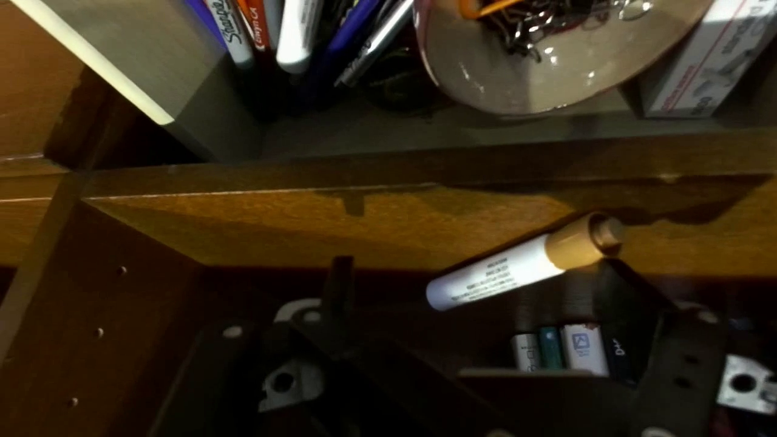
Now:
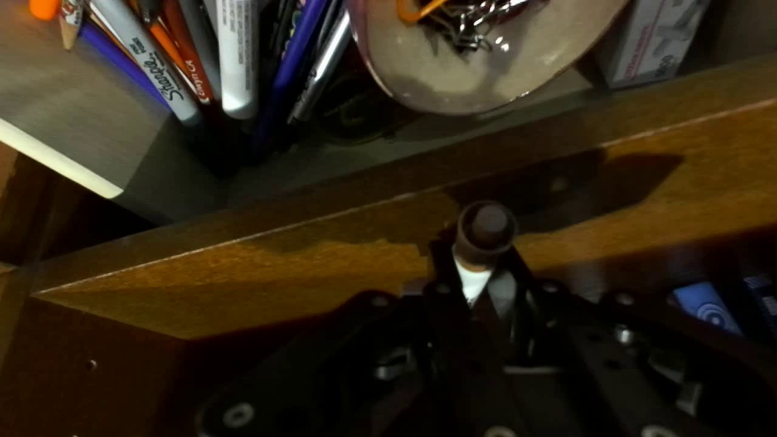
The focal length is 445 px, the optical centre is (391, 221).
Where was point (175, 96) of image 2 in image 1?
[234, 39]
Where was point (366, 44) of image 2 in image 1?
[424, 32]
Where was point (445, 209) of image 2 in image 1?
[466, 202]
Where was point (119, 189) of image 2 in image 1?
[170, 118]
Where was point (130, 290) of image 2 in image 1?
[167, 213]
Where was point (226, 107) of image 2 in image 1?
[280, 59]
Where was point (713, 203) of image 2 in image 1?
[710, 245]
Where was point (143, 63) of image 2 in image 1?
[212, 3]
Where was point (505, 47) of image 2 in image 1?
[553, 58]
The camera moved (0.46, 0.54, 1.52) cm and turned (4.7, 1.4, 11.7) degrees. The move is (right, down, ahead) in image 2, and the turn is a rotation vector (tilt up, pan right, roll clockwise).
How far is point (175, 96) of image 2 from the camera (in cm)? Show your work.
Same point in image 1: (234, 39)
Lens distortion: small
Without the rotation = (234, 39) rotated by (-4.7, -1.4, -11.7) degrees = (197, 114)
Shift in x = 197 - 175 = 22 px
Pixels from centre = 197 - 391 = -194 px
Depth = (focal length * move right - pixels from centre * move ahead) / shift = (445 * 0.46 - (-194) * 1.52) / 22 = (204.7 - (-294.88)) / 22 = 499.58 / 22 = 22.7 cm
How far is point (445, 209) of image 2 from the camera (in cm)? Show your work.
Same point in image 1: (466, 202)
Lens distortion: small
Without the rotation = (466, 202) rotated by (-4.7, -1.4, -11.7) degrees = (453, 225)
Shift in y = 225 - 209 = 16 px
Pixels from centre = 225 - 221 = 4 px
Depth = (focal length * move down - pixels from centre * move ahead) / shift = (445 * 0.54 - 4 * 1.52) / 16 = (240.3 - 6.08) / 16 = 234.22 / 16 = 14.6 cm
